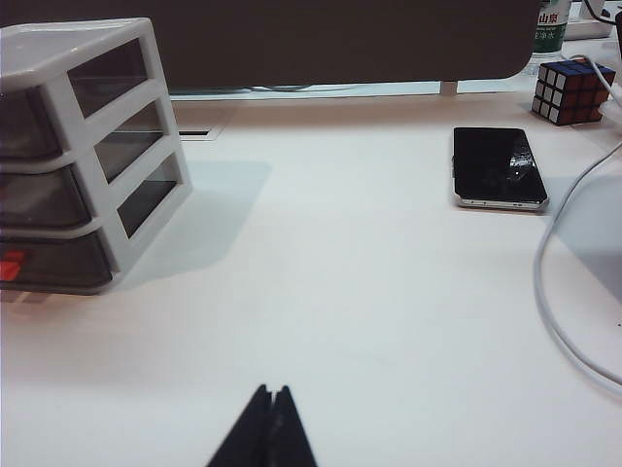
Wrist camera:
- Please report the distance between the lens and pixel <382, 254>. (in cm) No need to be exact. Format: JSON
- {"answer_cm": 35}
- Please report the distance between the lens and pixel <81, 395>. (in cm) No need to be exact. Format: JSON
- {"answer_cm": 25}
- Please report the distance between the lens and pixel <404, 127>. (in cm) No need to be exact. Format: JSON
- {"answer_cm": 57}
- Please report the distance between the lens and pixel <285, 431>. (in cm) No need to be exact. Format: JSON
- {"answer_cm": 8}
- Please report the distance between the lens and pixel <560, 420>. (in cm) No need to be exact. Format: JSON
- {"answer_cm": 23}
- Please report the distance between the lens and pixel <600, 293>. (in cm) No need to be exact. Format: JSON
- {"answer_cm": 30}
